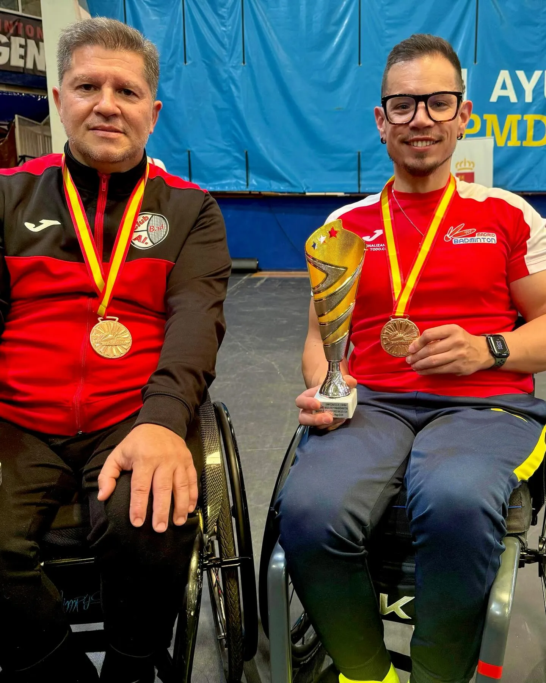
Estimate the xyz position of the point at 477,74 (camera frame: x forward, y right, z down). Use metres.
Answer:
(6.04, 1.99, -2.58)

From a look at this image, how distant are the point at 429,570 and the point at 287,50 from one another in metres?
6.02

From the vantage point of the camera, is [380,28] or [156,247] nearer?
[156,247]

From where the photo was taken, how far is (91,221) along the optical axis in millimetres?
1305

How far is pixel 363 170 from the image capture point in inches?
248

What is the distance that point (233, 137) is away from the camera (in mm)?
6363

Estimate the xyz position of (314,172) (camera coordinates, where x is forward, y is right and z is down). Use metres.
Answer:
(6.38, 0.42, -1.73)

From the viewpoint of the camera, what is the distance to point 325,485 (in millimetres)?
1089

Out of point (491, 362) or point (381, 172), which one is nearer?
point (491, 362)

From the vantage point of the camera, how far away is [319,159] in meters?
6.32

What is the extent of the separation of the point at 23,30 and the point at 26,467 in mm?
6342

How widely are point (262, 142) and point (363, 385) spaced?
5386 mm

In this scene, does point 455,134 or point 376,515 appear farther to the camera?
point 455,134

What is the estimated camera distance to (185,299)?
4.13 feet

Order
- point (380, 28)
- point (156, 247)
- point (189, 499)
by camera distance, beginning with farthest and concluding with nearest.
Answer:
point (380, 28)
point (156, 247)
point (189, 499)

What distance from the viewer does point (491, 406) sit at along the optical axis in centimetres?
125

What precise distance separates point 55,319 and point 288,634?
2.43 ft

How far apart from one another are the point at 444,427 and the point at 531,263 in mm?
412

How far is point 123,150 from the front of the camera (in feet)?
4.23

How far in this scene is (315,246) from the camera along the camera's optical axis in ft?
3.83

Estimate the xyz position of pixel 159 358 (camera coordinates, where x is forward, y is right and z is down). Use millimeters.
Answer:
(1261, -231, 35)

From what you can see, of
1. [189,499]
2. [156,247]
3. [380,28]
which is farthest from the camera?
[380,28]

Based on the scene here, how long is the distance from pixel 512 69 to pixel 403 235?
18.4ft
